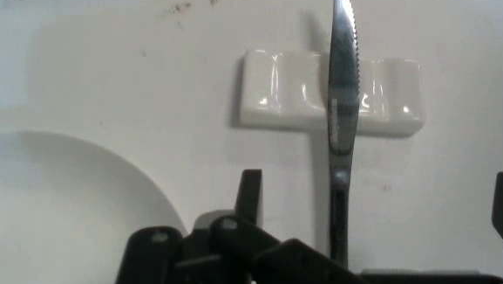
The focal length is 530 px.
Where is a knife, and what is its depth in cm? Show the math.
Position in the image: (343, 52)
Opposite edges: (328, 120), (356, 120)
Span in the image = 356 - 328 = 28 px
Physical span ≈ 1.6 cm
Depth = focal length × physical span / span in the image = 530 × 1.6 / 28 = 30.3 cm
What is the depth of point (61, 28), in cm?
31.4
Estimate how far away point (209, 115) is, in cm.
30.7
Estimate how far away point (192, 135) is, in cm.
30.2
